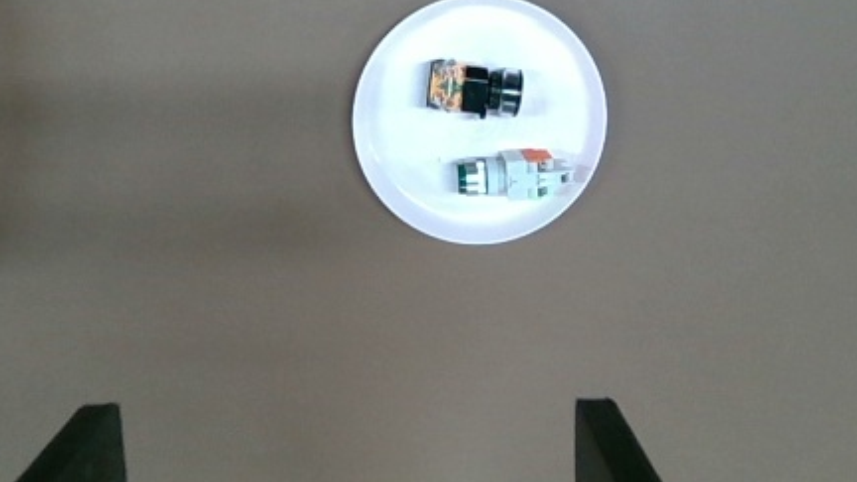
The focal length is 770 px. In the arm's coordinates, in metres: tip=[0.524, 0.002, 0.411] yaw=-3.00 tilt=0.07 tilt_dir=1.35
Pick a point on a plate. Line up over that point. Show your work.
Plate: at (409, 143)
Spot straight below the gripper: (392, 118)
Offset right in the image ~ 0.012 m
Offset up in the image ~ -0.019 m
Image right, in the arm's axes = (cos(yaw), sin(yaw)) = (cos(-3.00), sin(-3.00)) = (-0.990, -0.141)
Image up, in the arm's axes = (-sin(yaw), cos(yaw)) = (0.141, -0.990)
Move = offset right * image right + offset up * image up = 0.012 * (-0.990, -0.141) + (-0.019) * (0.141, -0.990) = (-0.015, 0.017) m
New position = tip + move = (0.524, 0.002) + (-0.015, 0.017) = (0.509, 0.019) m
Distance to move = sqrt((-0.015)**2 + 0.017**2) = 0.023 m
Lined up already (within 0.02 m)? 0.023 >= 0.02, so no
